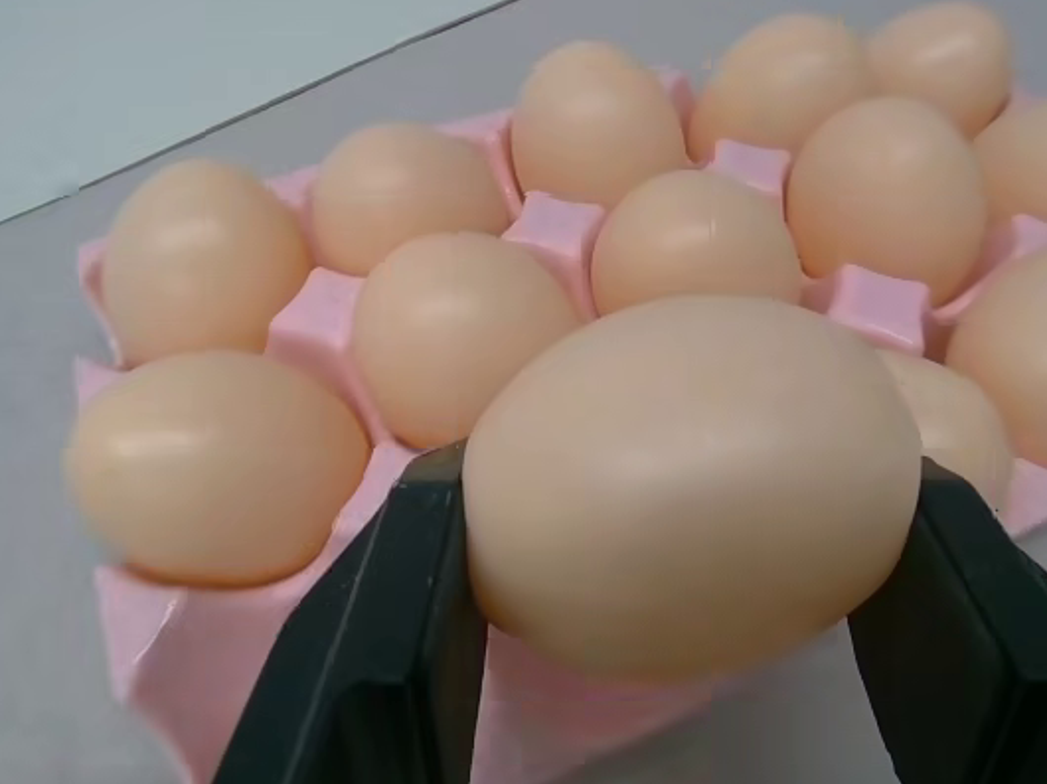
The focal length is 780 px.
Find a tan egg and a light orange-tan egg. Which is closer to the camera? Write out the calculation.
Tan egg: at (214, 465), depth ~ 11.5 cm
Light orange-tan egg: at (204, 259), depth ~ 14.2 cm
Comparison: 11.5 < 14.2
Closer to the camera: tan egg
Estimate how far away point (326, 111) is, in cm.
23.7
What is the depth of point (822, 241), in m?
0.153
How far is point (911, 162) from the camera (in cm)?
15.0
